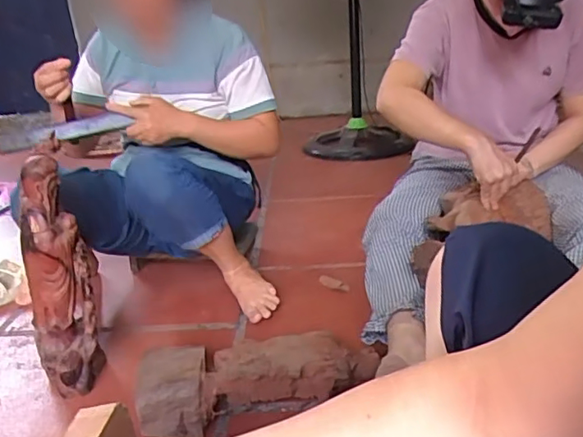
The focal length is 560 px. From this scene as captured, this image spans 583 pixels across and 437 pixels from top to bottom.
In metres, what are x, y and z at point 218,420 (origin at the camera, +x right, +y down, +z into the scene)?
(-0.111, 0.306, 0.854)

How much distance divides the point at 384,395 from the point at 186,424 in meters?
0.559

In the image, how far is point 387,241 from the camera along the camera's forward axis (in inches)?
45.42

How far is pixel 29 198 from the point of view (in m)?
0.876

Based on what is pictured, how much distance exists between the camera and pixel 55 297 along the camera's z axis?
915mm

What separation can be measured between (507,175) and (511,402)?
841 mm

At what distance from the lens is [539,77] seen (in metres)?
1.275

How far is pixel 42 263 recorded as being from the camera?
2.899 ft

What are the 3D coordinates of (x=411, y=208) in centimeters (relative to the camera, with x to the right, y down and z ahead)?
(26.5, -2.3, 124.0)

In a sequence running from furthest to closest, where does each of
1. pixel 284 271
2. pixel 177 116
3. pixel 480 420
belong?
pixel 284 271 > pixel 177 116 > pixel 480 420

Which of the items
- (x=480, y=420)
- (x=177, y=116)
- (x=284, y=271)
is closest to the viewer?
(x=480, y=420)

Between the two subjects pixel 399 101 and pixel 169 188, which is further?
pixel 399 101

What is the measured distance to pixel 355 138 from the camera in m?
2.433

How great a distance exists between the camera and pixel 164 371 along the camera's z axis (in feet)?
2.905

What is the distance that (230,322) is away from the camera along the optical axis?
1185 mm

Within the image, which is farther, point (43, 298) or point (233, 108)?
point (233, 108)

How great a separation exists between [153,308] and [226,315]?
16.5 centimetres

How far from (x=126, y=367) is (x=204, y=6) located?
75.8 cm

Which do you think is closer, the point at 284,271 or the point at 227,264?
the point at 227,264

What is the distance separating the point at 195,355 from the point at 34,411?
0.970 feet

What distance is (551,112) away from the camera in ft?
4.410

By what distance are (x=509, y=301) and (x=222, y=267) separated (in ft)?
2.809

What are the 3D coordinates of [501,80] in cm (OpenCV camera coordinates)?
(46.4, -30.4, 124.5)
